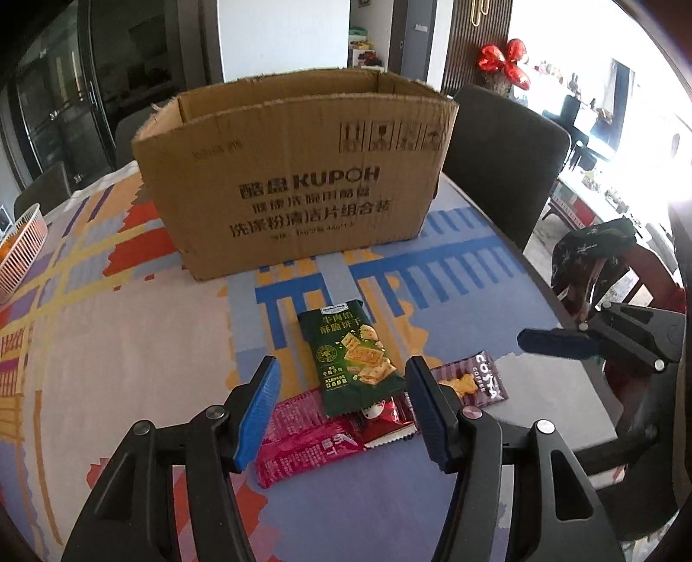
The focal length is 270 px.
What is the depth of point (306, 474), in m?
0.143
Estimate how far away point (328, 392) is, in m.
0.151
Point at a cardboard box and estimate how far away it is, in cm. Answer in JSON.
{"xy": [265, 170], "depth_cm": 15.8}
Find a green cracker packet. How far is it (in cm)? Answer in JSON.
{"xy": [357, 373], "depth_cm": 15.8}
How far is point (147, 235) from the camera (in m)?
0.273
